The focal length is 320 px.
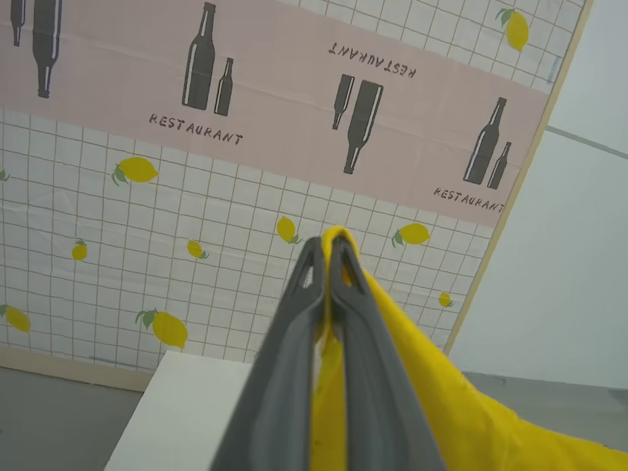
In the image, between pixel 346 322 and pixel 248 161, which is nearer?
pixel 346 322

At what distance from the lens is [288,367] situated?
63 millimetres

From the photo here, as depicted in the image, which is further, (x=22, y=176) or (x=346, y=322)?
(x=22, y=176)

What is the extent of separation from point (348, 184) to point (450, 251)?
0.286 metres

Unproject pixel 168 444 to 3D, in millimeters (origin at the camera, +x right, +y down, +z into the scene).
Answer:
(-250, 359, 544)

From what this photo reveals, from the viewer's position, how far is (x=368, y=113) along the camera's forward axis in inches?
24.06

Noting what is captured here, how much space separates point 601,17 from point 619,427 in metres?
1.305

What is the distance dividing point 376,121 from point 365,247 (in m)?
0.264

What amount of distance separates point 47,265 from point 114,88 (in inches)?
15.43

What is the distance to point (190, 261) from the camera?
2.209ft

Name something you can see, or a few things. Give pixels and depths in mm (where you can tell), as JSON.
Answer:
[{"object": "yellow garment", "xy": [439, 400]}, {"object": "lemon-printed backdrop", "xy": [112, 216], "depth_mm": 624}]

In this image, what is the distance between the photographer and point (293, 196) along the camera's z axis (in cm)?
64.9

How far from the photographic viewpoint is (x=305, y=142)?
617 millimetres

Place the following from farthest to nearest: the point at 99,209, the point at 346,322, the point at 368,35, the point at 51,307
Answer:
the point at 51,307
the point at 99,209
the point at 368,35
the point at 346,322

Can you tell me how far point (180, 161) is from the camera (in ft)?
1.978

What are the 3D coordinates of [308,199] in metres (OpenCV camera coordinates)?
(-0.012, -0.076, 0.654)

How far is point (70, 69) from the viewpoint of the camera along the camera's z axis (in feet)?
1.739

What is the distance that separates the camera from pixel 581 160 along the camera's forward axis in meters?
0.820
